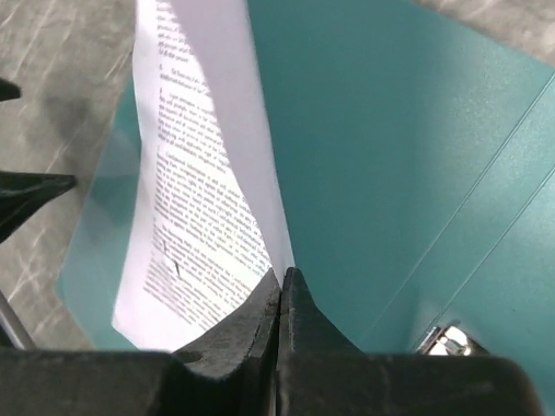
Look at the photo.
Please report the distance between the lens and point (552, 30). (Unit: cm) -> 15.9 cm.
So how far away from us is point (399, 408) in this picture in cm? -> 3.0 cm.
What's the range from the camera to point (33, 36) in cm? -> 38.4 cm.
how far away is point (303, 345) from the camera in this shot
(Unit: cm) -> 8.0 cm.
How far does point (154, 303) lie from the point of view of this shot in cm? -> 29.5 cm.
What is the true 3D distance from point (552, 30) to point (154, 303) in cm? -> 26.7 cm.
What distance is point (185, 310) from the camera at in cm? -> 27.5 cm.
